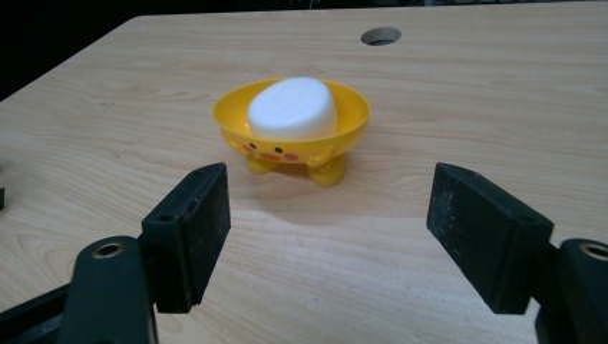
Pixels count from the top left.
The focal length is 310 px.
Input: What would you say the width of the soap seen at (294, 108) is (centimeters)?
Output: About 6.4 cm.
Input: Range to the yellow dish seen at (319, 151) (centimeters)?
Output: Around 21.0 cm.
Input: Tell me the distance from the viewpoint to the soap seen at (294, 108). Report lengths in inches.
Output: That's 8.6 in.
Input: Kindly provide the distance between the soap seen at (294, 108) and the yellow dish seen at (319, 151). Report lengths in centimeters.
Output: About 3.6 cm apart.
